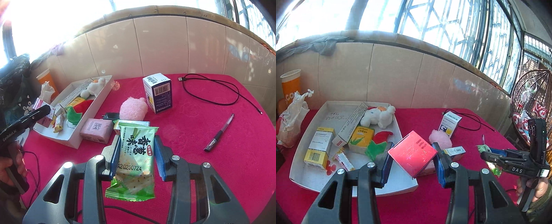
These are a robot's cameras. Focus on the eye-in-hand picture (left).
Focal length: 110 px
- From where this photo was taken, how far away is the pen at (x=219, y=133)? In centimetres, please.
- approx. 17 cm
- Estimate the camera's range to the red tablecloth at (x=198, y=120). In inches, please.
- approx. 9 in
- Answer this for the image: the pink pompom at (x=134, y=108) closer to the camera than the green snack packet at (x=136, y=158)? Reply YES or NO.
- NO
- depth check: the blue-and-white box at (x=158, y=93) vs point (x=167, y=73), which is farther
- point (x=167, y=73)
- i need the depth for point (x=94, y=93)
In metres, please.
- approx. 0.34 m
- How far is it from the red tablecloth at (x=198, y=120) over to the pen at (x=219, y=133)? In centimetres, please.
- approx. 6 cm
